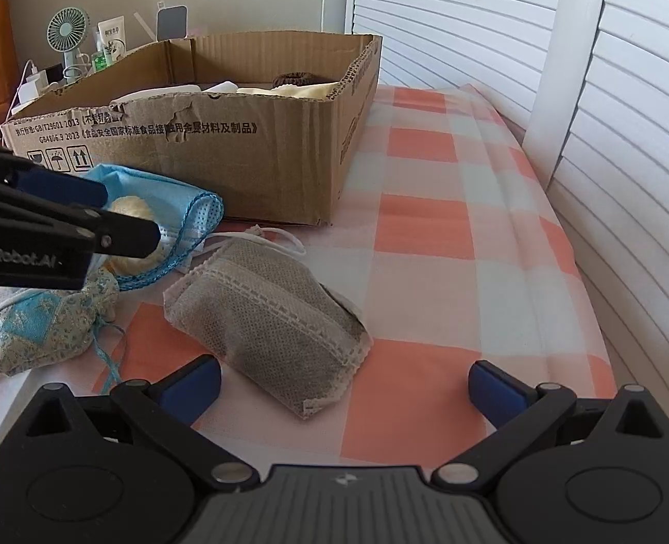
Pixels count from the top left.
- Is the point at column 52, row 210 further back in the scene than the point at column 640, row 320? True or false?
- false
- Compared with the point at column 184, row 14, is the point at column 282, row 156 closer to the camera? True or false?
- true
- how much deeper in the frame is the point at column 296, row 85 than the point at column 425, row 201
I need it in centimetres.
- about 10.6 centimetres
- What's the straight distance from the point at column 640, row 320 over to the point at column 296, row 85? I need it in centimetres.
- about 37.2 centimetres
- Tell me the distance from the viewpoint to the point at column 153, row 133. I need it in centimetres.
- about 18.1 centimetres
